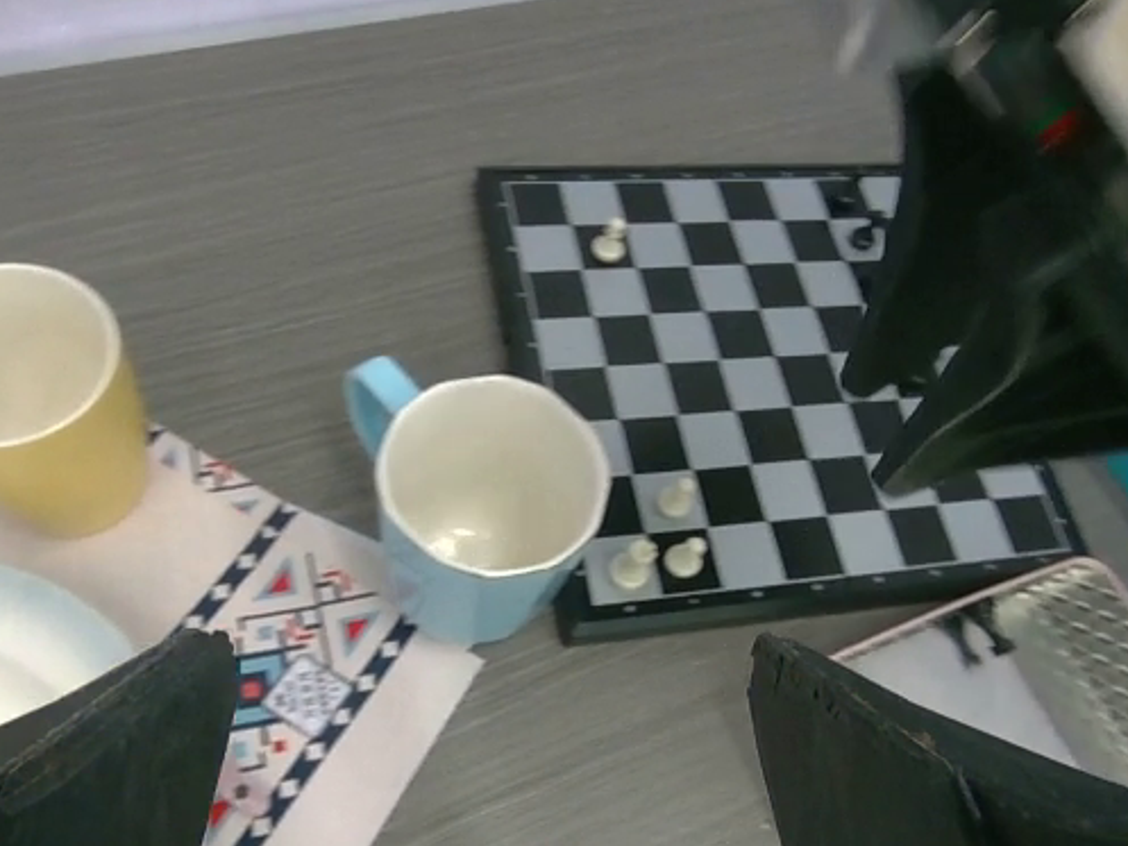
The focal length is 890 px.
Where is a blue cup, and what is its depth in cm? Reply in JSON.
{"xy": [491, 475], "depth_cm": 38.4}
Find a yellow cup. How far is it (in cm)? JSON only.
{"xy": [1, 368], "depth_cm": 36.6}
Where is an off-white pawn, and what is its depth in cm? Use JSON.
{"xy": [632, 565], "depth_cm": 41.5}
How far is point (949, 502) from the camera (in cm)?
45.7
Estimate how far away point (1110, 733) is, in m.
0.43
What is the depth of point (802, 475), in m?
0.45
